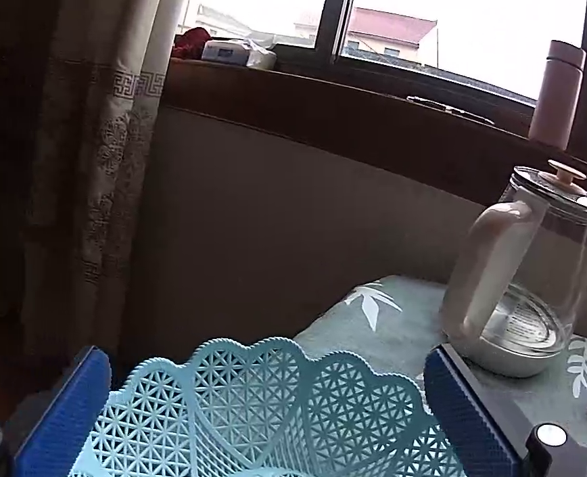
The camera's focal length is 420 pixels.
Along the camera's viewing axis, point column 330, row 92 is 66.7 cm out.
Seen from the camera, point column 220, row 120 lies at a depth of 79.1 cm.
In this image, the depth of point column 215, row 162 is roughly 81.1 cm.
